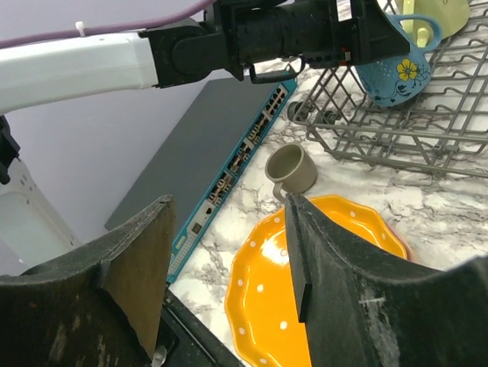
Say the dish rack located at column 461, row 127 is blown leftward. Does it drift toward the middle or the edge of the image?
the middle
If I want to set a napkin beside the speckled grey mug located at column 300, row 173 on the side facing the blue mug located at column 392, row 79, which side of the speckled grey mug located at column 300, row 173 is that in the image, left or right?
right
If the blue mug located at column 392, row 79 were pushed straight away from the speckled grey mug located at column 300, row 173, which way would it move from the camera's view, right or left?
right
